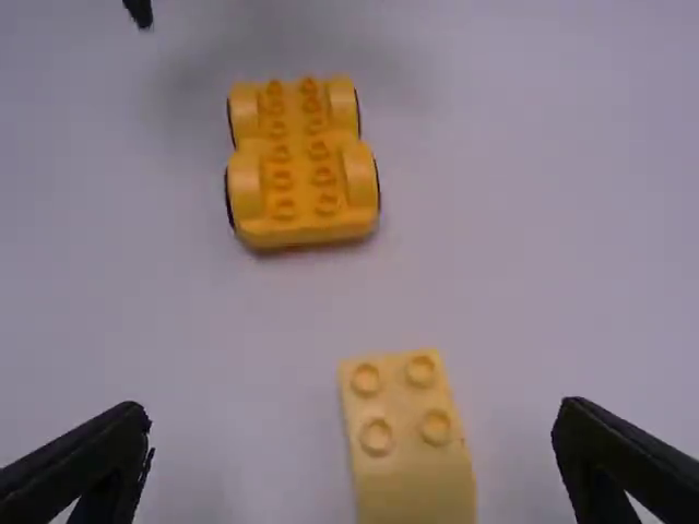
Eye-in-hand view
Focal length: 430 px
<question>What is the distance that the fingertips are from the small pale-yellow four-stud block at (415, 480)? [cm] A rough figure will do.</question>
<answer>3 centimetres.</answer>
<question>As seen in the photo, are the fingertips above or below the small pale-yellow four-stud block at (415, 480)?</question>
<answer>Above.</answer>
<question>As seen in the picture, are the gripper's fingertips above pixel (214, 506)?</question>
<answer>Yes.</answer>
